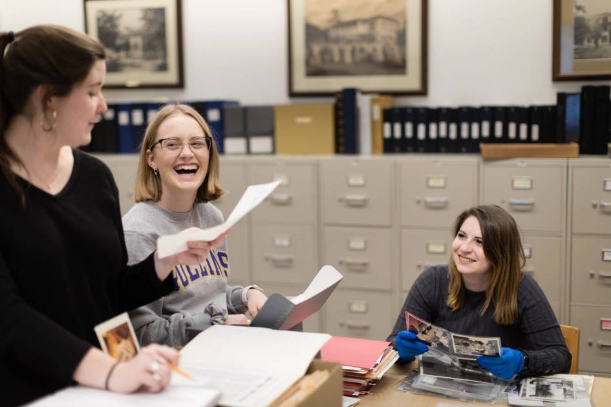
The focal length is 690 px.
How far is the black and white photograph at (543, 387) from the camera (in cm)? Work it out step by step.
Edges: (520, 388), (574, 389)
True size ≈ 14.3 cm
Size in pixels = √((574 - 520)² + (389 - 388)²) = 54 px
Depth = focal length · true size / size in pixels = 690 · 14.3 / 54 = 182.7 cm
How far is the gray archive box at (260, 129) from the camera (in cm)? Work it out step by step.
Edges: (260, 105), (260, 153)
True size ≈ 29.8 cm
Size in pixels = 153 - 105 = 48 px
Depth = focal length · true size / size in pixels = 690 · 29.8 / 48 = 428.4 cm
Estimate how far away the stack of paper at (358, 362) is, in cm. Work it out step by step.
Edges: (320, 358), (397, 358)
True size ≈ 21.0 cm
Size in pixels = 397 - 320 = 77 px
Depth = focal length · true size / size in pixels = 690 · 21.0 / 77 = 188.2 cm
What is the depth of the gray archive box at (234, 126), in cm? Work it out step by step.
Edges: (234, 104), (236, 153)
True size ≈ 30.5 cm
Size in pixels = √((236 - 234)² + (153 - 104)²) = 49 px
Depth = focal length · true size / size in pixels = 690 · 30.5 / 49 = 429.5 cm
